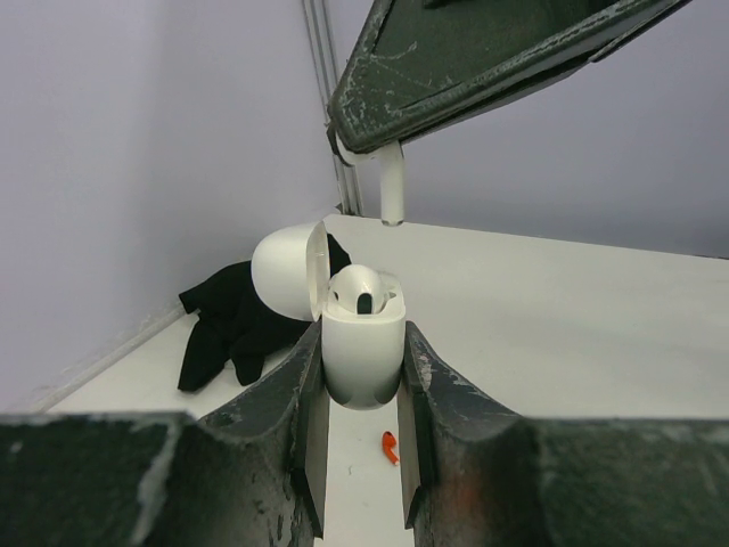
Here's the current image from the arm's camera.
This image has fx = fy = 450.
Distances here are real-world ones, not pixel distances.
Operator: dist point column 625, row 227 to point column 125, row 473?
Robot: Close to 82.5 cm.
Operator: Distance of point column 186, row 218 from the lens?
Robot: About 67.7 cm.
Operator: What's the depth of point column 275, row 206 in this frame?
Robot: Looks like 83.2 cm.
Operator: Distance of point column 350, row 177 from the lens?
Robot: Approximately 96.4 cm.
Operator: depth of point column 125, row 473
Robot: 3.2 cm, roughly.
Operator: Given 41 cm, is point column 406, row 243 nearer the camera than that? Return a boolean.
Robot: False
